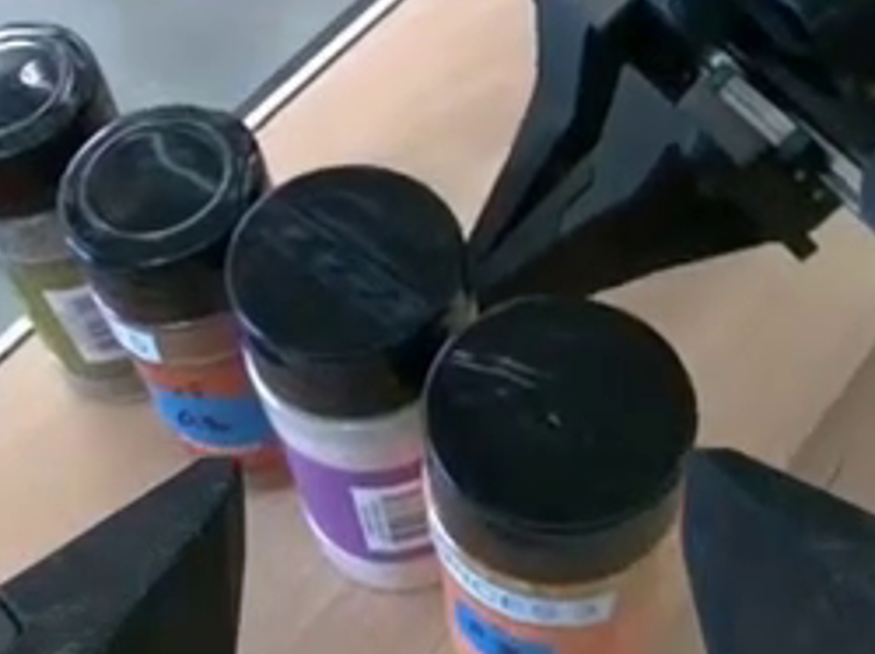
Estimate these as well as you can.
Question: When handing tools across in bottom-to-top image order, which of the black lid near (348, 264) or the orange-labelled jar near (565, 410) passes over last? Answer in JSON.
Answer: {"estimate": "the black lid"}

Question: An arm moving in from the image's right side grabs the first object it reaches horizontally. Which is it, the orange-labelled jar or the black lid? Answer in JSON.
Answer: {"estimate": "the orange-labelled jar"}

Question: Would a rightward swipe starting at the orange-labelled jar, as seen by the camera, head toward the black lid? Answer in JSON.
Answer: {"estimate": "no"}

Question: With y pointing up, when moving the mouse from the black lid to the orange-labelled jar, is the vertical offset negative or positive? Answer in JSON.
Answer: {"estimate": "negative"}

